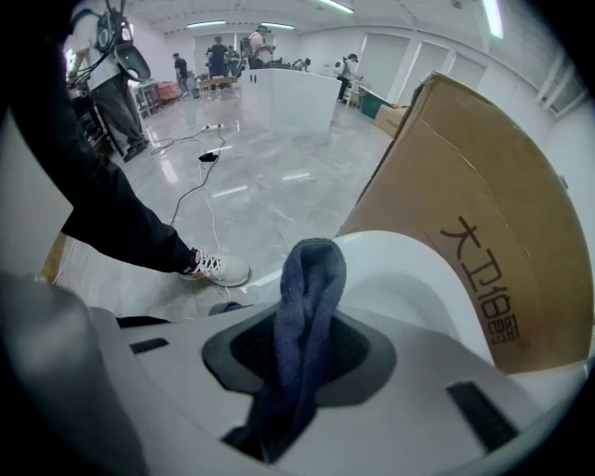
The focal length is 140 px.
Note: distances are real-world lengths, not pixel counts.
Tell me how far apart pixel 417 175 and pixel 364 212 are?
0.656 feet

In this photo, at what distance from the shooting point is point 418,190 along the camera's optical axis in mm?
255

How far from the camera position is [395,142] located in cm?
26.1

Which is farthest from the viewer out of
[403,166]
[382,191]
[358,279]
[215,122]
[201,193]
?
[215,122]

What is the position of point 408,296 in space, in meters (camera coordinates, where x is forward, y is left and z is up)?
(0.192, -0.183, -0.107)

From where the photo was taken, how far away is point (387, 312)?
0.711 feet

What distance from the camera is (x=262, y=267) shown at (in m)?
0.511

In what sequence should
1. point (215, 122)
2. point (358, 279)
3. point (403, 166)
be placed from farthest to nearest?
point (215, 122)
point (403, 166)
point (358, 279)

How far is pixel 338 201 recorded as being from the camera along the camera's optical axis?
76.6cm

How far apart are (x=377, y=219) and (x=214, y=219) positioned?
65.0 centimetres

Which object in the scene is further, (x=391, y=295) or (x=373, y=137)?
(x=373, y=137)

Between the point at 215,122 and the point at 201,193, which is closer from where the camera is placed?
the point at 201,193

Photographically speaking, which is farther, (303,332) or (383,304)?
(383,304)

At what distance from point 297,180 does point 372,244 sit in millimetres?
719

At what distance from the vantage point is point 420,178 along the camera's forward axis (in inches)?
9.50

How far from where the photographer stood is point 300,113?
1.082 metres

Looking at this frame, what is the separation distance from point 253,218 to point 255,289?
30.7 centimetres

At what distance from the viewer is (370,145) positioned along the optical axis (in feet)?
4.488

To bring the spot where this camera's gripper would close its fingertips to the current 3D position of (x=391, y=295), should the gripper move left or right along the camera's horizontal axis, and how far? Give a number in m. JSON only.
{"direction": "right", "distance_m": 0.165}

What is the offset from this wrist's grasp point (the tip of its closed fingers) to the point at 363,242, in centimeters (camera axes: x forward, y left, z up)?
(4.9, -7.9, 4.3)

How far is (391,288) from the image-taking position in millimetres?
197

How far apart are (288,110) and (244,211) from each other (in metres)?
1.096

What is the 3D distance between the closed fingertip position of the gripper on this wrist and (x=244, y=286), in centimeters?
43.1

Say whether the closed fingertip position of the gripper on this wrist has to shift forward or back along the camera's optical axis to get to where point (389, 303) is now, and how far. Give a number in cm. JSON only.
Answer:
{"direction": "forward", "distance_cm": 10.7}

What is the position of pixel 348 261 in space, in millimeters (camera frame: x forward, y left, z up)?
(142, -50, -30)

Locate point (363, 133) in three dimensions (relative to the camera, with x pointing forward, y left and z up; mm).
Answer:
(1588, -867, 1401)

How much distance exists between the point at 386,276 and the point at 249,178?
787mm
